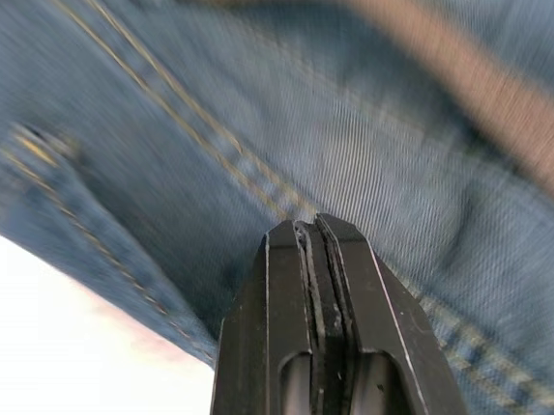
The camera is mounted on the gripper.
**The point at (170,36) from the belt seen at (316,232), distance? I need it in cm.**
around 7.5 centimeters

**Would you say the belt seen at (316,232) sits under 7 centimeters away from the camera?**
no

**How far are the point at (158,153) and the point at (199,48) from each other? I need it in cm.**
around 3.5 centimeters

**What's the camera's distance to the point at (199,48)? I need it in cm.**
around 11.2 centimeters

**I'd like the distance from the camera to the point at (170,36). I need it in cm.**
around 11.2 centimeters

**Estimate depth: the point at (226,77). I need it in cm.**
around 11.1 centimeters

